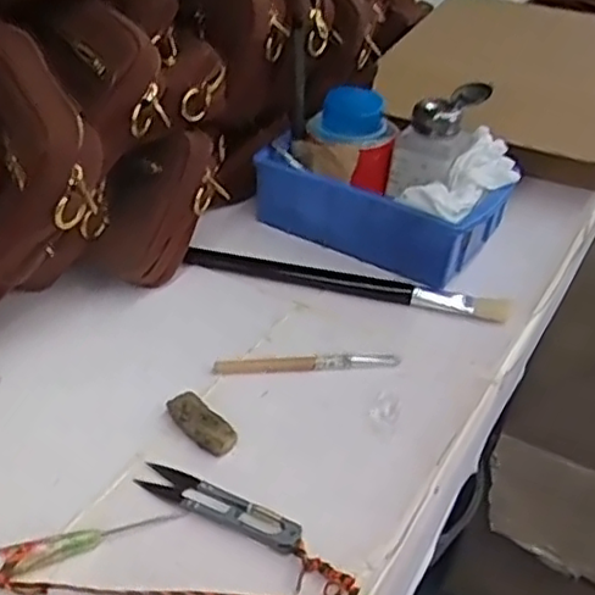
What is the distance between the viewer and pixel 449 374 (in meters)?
0.541

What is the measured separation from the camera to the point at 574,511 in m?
1.028

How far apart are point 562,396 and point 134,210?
62.2 centimetres

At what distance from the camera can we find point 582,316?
0.901m

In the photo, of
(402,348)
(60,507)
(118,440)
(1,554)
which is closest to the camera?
(1,554)

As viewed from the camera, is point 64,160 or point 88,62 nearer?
point 64,160

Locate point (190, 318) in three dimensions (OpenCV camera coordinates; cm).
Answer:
(-8.1, 1.6, 59.0)

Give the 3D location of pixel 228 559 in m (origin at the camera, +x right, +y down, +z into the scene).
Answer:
(-0.037, 0.140, 0.412)

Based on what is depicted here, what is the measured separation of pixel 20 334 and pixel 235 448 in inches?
7.83

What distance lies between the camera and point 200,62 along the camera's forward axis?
0.575 m

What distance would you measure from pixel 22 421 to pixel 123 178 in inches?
8.01

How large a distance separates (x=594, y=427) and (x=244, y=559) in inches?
27.42

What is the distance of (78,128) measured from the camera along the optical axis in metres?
0.464

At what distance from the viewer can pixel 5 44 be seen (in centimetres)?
49.3

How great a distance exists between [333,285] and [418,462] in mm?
181

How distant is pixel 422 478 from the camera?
1.544ft

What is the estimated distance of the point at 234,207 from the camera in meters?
0.721

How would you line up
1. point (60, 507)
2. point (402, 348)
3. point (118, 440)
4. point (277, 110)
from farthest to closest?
point (277, 110), point (402, 348), point (118, 440), point (60, 507)

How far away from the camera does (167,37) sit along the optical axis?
607 mm

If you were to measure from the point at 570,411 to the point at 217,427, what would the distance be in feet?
2.103

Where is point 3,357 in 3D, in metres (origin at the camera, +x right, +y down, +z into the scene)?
(-0.206, 0.042, 0.536)

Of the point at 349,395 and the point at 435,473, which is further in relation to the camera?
the point at 349,395

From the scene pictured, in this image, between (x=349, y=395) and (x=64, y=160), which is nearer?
(x=64, y=160)
